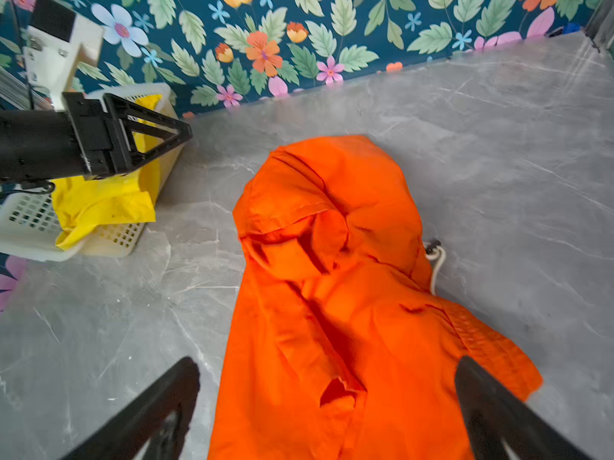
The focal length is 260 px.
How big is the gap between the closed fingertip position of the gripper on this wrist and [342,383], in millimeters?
207

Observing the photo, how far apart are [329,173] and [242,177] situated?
0.198m

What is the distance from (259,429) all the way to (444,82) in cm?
56.3

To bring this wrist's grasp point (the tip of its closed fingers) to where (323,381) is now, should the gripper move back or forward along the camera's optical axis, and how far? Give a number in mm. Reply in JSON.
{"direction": "forward", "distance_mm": 166}

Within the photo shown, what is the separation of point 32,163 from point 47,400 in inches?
15.87

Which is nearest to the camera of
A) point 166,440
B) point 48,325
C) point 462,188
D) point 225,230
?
point 166,440

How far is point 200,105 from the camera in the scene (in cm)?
64.1

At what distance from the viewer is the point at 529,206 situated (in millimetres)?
314

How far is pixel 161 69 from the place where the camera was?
1.882 feet

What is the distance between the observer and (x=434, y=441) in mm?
235

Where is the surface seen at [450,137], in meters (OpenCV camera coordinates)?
(0.227, -0.137, 0.389)

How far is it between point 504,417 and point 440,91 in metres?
0.494

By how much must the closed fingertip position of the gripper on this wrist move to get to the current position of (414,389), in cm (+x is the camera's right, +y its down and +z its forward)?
(10.0, 9.9, 15.4)

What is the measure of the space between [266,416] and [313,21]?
0.583 m

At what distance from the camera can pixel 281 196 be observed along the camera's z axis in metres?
0.355

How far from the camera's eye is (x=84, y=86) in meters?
0.629

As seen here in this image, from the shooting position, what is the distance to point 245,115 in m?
0.575

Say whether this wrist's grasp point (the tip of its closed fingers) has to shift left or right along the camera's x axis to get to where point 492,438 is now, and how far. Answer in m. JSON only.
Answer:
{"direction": "right", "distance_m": 0.044}

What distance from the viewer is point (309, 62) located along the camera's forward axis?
523 millimetres

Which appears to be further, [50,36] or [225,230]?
[225,230]

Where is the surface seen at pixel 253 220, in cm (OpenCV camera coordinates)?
(-7.3, -1.3, 36.8)

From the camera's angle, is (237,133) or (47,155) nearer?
(47,155)

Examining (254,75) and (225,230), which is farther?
(254,75)

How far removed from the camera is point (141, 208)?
16.64 inches

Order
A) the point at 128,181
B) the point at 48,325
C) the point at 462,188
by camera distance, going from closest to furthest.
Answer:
the point at 462,188 → the point at 128,181 → the point at 48,325

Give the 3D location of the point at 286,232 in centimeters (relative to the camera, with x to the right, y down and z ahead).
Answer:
(-2.5, 0.2, 34.6)

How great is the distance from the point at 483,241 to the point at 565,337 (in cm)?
12.0
